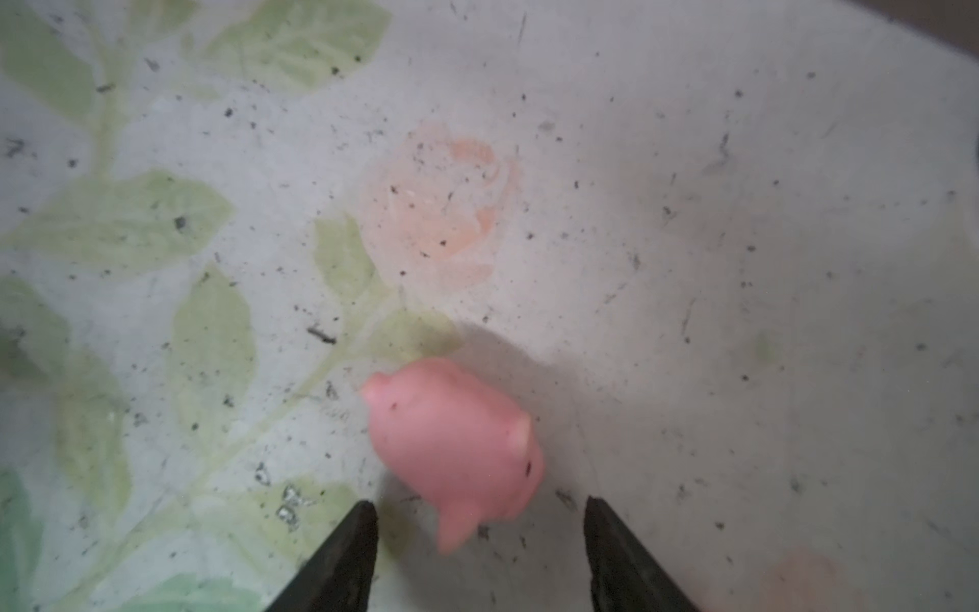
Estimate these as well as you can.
- range to the loose pig at (455, 445) from gripper tips: 3 cm
